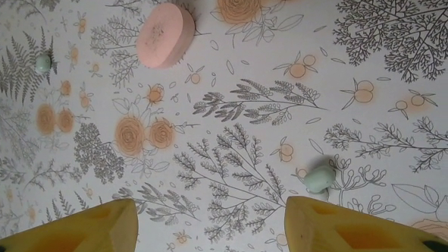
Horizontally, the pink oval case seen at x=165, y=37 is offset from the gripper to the left.
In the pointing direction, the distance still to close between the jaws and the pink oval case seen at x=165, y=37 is 18 centimeters.
